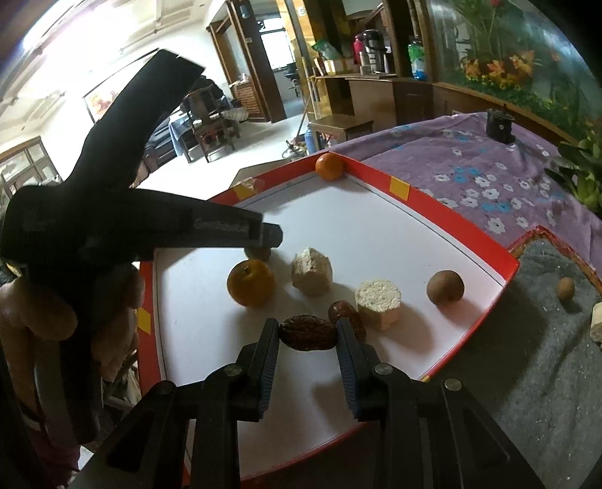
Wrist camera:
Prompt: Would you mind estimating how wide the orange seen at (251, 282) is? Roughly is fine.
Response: Roughly 0.03 metres

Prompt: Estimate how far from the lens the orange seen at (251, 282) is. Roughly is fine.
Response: Roughly 0.15 metres

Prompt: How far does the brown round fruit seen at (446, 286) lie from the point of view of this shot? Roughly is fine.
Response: Roughly 0.12 metres

